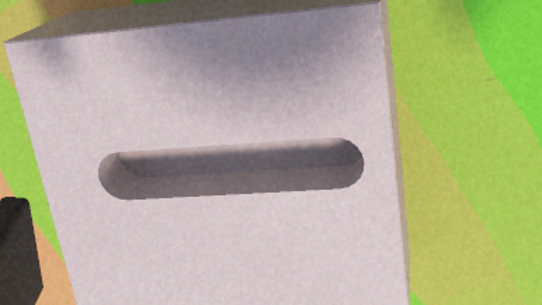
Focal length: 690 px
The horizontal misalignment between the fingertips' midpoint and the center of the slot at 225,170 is 3.1 cm.
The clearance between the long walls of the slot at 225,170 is 1.5 cm.
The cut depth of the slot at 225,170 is 1.6 cm.
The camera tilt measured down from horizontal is 64 deg.
